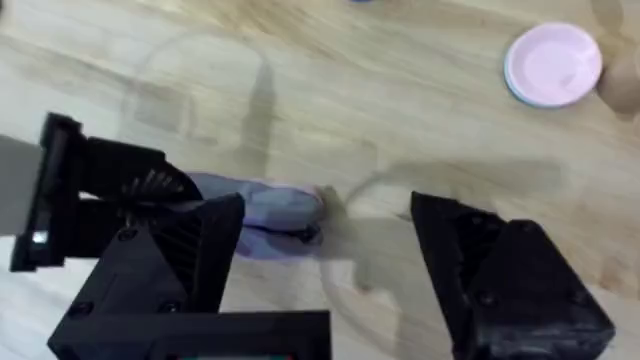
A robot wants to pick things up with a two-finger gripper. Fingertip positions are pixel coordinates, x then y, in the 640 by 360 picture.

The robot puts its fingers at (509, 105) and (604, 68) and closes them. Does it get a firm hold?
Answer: No

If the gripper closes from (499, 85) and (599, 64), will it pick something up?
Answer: No

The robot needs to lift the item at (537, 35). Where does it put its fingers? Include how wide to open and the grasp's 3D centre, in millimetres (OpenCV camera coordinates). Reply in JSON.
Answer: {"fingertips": [[523, 31], [573, 108]], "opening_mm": 90, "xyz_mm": [217, -102, 354]}

